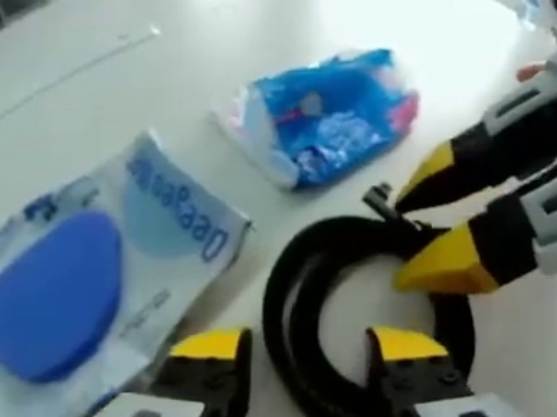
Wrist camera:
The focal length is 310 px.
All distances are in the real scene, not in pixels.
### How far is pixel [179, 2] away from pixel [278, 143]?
About 39.8 cm

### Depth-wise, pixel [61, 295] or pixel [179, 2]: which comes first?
Pixel [61, 295]

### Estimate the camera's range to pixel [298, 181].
About 16.9 cm

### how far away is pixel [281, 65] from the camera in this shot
About 26.2 cm

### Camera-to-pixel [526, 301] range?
About 13.5 cm

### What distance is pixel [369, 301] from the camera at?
About 13.8 cm

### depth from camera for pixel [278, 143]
About 16.6 cm

